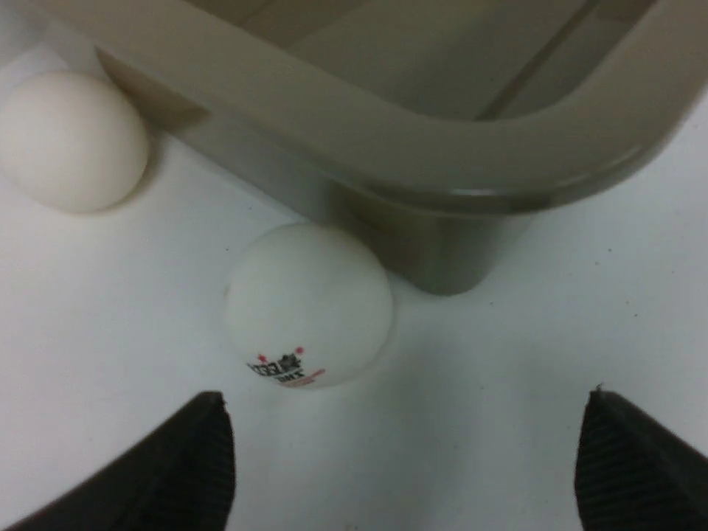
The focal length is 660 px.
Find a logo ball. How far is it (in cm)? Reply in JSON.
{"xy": [307, 303], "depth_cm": 14.8}
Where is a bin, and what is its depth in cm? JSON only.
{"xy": [389, 154], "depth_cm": 9.7}
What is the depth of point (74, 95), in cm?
18.5
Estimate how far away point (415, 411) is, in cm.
17.2
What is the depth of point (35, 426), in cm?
17.5
